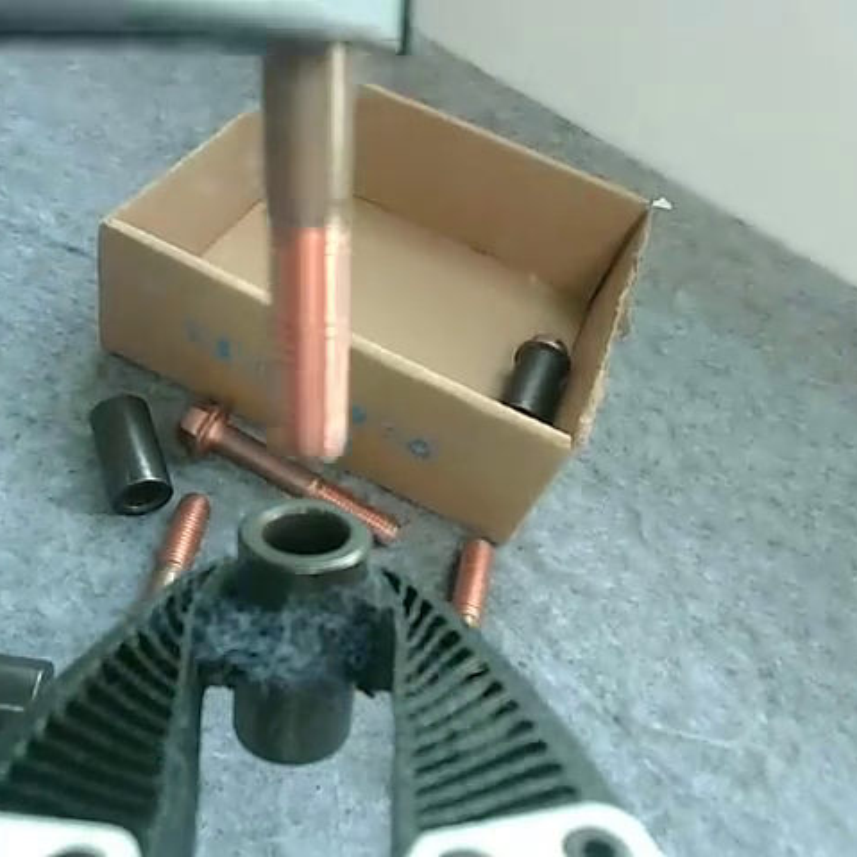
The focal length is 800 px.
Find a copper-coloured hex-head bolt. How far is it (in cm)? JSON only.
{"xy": [206, 432], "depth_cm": 25.1}
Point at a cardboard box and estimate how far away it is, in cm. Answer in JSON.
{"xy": [489, 247], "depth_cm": 35.8}
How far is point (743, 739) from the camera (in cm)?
23.2
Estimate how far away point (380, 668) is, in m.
0.11
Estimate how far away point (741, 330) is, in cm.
36.9
